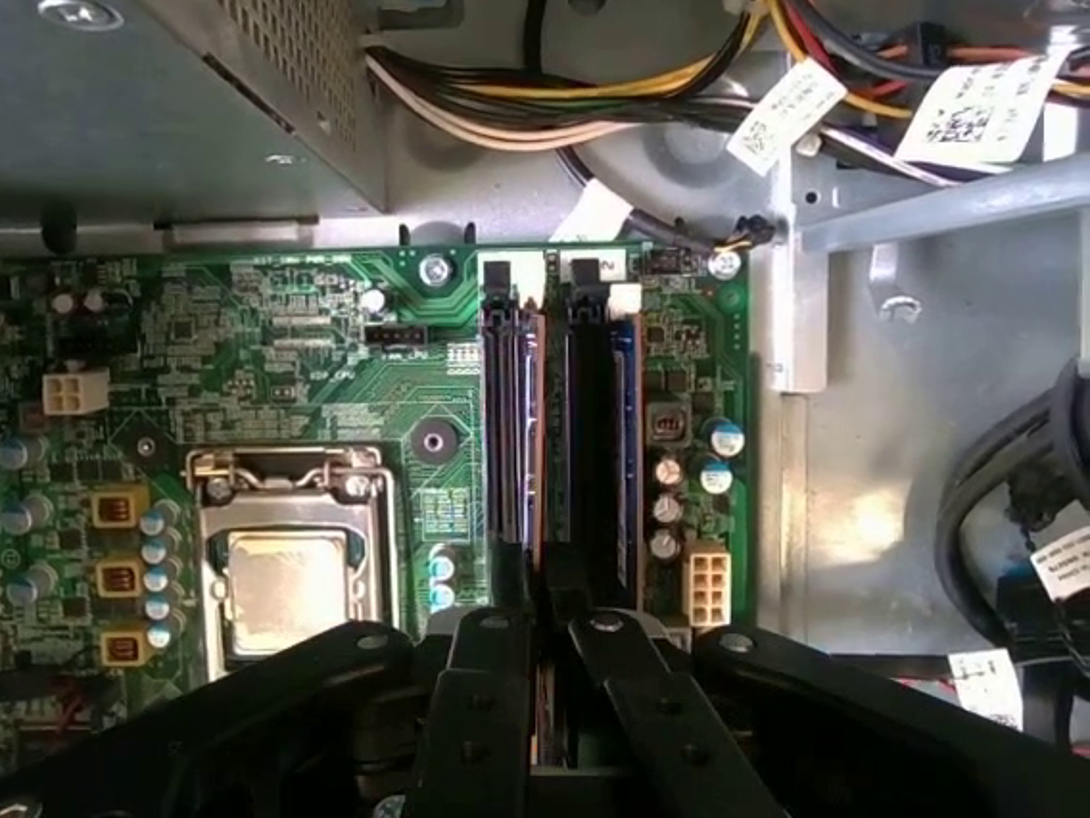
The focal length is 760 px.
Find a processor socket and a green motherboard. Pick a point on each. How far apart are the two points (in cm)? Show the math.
Processor socket: at (298, 559), depth ≈ 19.4 cm
Green motherboard: at (102, 438), depth ≈ 19.7 cm
Offset across the image ≈ 6.0 cm
Depth offset = 19.7 - 19.4 = 0.3 cm
Straight-line distance = √(offset across the image² + depth offset²) = √(6.0² + 0.3²) = 6.0 cm
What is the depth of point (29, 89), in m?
0.083
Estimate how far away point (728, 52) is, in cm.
17.7
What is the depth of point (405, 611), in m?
0.198
